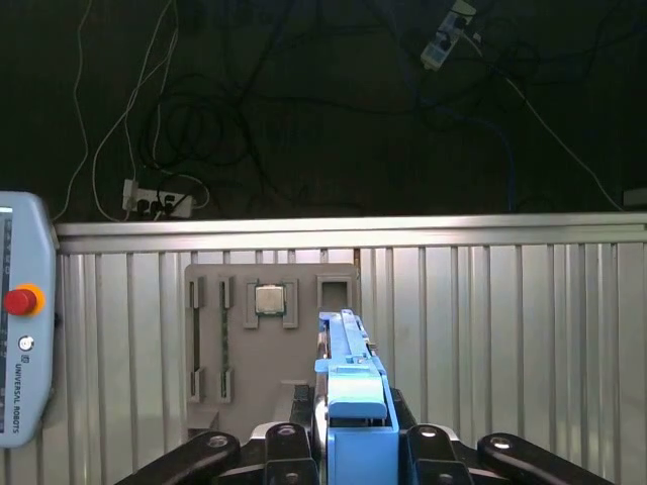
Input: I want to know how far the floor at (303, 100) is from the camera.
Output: approximately 132 centimeters
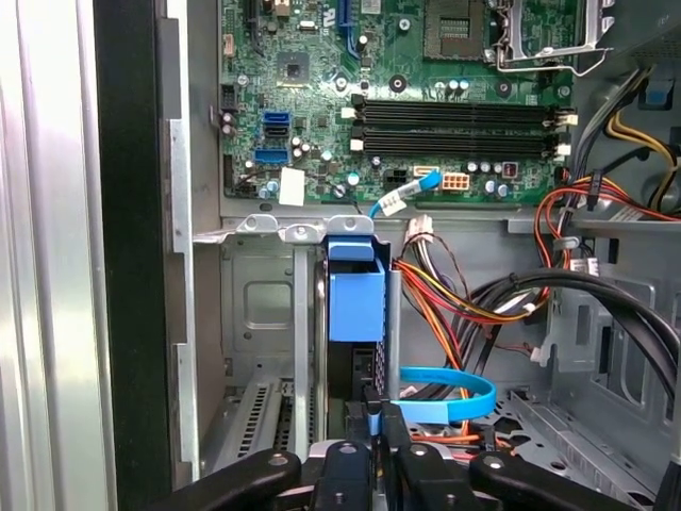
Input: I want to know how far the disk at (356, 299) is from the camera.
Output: approximately 16 centimeters
